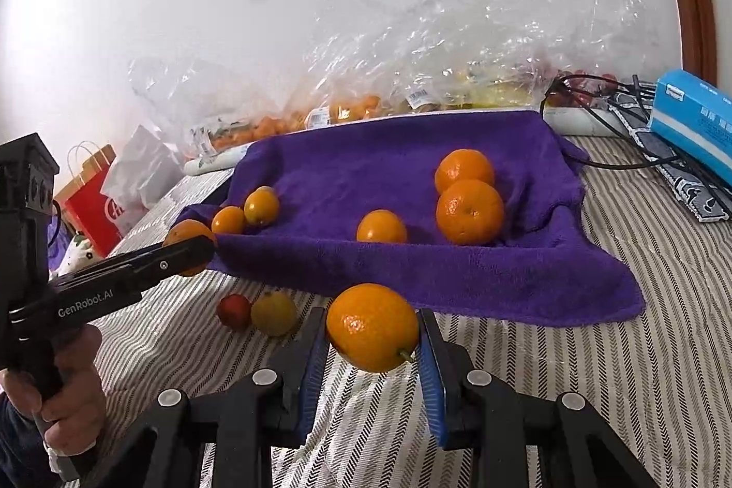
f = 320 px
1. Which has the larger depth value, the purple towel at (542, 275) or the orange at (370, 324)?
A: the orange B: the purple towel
B: the purple towel
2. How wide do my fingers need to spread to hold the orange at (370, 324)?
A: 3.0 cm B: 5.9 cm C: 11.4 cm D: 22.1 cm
A: 3.0 cm
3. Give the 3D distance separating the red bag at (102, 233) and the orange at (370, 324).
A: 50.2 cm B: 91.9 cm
B: 91.9 cm
